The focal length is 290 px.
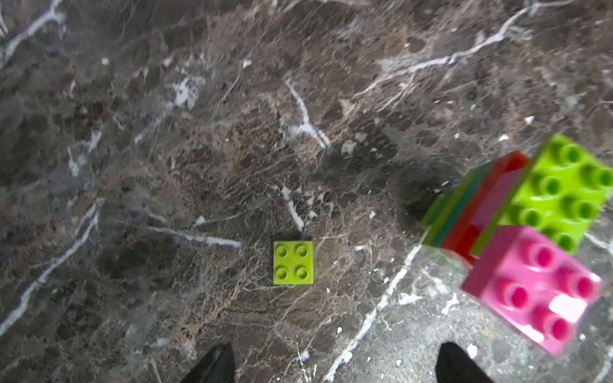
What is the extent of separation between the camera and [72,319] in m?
0.264

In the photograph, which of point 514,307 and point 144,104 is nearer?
point 514,307

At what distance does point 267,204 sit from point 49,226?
0.643ft

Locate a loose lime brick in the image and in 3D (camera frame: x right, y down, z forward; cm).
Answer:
[293, 262], at (-1.0, 5.2, 23.0)

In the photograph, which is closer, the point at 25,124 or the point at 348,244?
the point at 348,244

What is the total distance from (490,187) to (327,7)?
0.725 ft

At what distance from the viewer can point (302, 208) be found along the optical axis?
25.4 cm

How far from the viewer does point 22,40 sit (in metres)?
0.304

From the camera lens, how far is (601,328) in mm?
215

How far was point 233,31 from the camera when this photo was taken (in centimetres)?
28.2

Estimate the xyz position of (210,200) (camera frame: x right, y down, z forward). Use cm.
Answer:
(-8.4, 0.7, 26.4)

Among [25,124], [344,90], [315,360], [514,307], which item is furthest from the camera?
[25,124]

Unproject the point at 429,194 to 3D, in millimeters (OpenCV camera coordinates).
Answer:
(108, 2, 243)

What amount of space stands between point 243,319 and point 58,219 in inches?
7.36

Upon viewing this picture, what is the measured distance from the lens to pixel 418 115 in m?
0.253

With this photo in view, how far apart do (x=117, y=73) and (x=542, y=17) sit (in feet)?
1.321

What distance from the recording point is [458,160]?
0.244 metres

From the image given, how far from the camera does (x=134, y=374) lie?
0.252m
